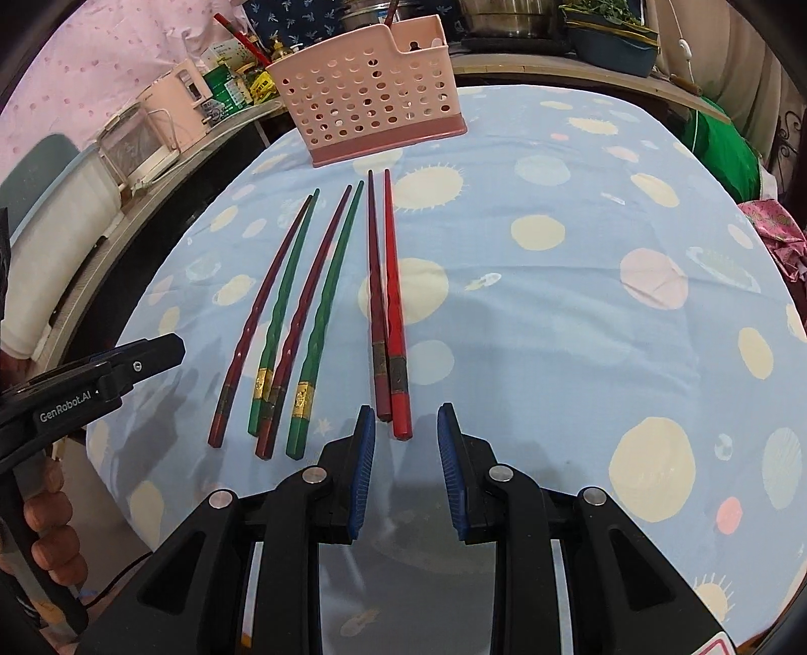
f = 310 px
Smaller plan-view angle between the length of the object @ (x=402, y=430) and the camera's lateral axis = 88°
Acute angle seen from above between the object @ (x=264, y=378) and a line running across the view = 76°
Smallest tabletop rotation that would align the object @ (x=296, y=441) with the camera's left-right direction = 80°
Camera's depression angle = 53°
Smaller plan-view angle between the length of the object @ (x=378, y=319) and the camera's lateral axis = 87°
